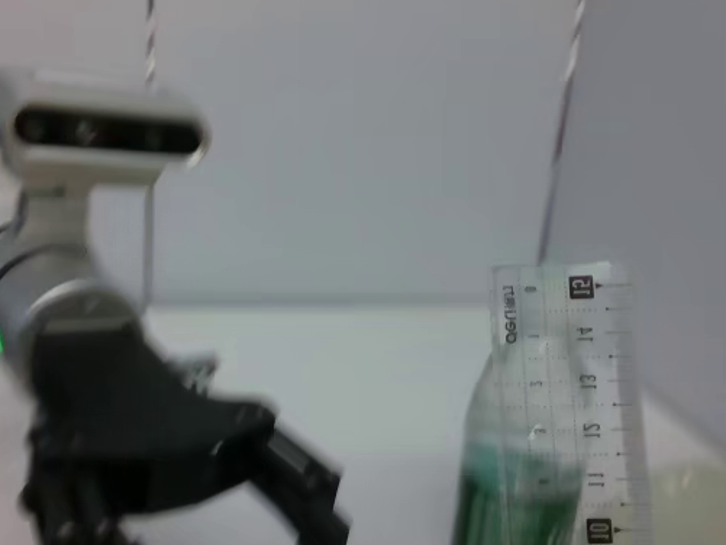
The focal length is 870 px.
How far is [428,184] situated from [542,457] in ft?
1.620

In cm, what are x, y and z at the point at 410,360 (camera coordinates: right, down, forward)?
(4.1, 7.6, 76.0)

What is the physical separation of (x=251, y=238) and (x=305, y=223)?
5.3 centimetres

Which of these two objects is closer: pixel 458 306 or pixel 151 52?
pixel 151 52

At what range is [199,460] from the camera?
12.21 inches

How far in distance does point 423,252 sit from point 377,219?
62 mm

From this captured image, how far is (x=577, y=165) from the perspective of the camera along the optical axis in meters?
0.846

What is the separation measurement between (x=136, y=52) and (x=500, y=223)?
387 mm

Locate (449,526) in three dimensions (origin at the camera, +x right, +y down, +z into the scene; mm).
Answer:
(52, 152, 528)

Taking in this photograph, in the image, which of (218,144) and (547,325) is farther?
(218,144)

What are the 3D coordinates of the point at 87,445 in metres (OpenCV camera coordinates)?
(-0.095, 0.060, 0.306)

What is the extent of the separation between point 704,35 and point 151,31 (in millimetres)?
448

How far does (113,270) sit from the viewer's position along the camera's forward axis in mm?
824

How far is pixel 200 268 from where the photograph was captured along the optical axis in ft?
2.754

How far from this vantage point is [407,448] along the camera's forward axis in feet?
2.007

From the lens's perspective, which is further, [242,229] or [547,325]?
[242,229]

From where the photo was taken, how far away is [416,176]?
85.6cm

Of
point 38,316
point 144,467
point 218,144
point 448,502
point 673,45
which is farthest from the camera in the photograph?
point 218,144

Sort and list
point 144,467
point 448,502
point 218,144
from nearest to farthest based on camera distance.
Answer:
1. point 144,467
2. point 448,502
3. point 218,144

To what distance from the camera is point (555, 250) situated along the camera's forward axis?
0.891m

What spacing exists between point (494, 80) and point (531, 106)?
0.047 m

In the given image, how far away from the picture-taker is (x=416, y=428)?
0.641 m

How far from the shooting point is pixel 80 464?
304 mm
